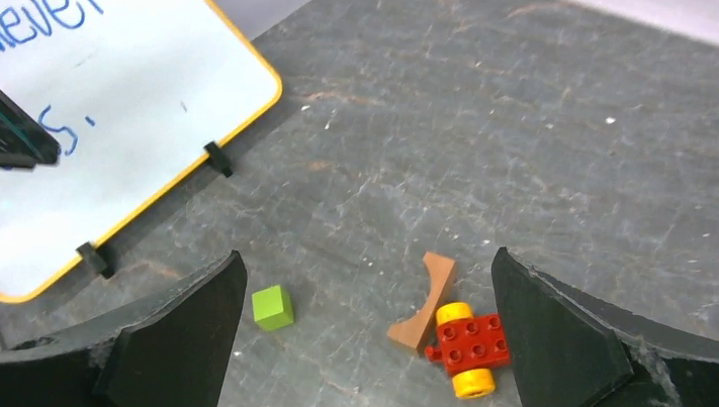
1. Point (x=225, y=36) — depth?
48.9 cm
2. Determine the additional camera distance of point (x=259, y=25) over point (x=658, y=64).
24.3 cm
3. Where along the depth axis is point (x=692, y=233), counting from the camera?
32.8 cm
4. Estimate how far point (x=692, y=233) lies from point (x=259, y=25) in the physical scene.
61.6 cm
